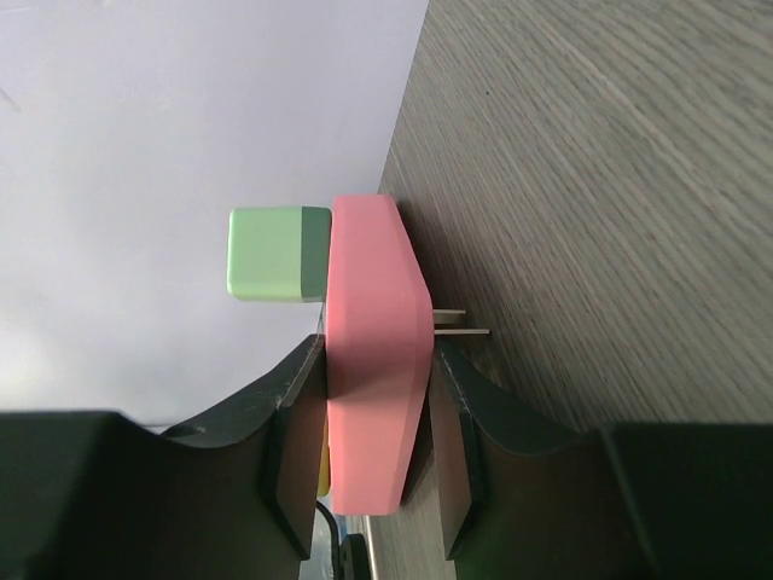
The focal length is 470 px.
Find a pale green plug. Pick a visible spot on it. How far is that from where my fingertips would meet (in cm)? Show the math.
Where the fingertips would meet: at (379, 346), depth: about 14.9 cm
Pale green plug: at (274, 250), depth: about 20.1 cm
Ahead = object depth - fingertip depth = 20.1 - 14.9 = 5.2 cm
Right of the fingertips: about -4.5 cm
Down from the fingertips: about -3.4 cm
Distance = sqrt(ahead^2 + right^2 + down^2) = sqrt(5.2^2 + (-4.5)^2 + (-3.4)^2) = 7.7 cm
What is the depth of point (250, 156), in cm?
29.8
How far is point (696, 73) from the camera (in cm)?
7.2
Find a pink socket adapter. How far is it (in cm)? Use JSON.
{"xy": [375, 272], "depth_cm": 14.1}
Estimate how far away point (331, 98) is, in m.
0.275
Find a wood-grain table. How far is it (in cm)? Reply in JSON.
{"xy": [628, 181], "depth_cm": 8.5}
